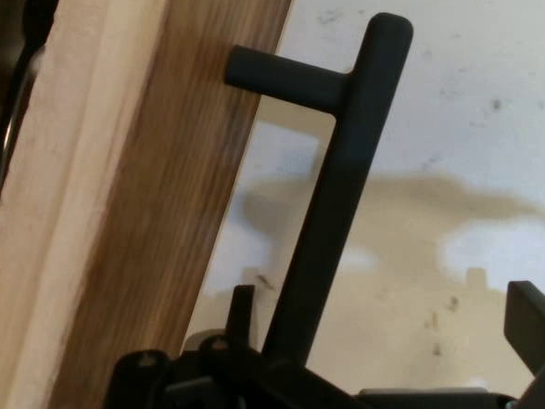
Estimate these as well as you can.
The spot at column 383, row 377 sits 0.241 m from the camera.
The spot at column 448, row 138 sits 0.241 m from the camera.
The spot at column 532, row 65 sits 0.236 m from the camera.
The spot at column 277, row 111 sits 0.259 m from the camera.
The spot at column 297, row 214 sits 0.254 m from the camera.
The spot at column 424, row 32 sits 0.247 m from the camera.
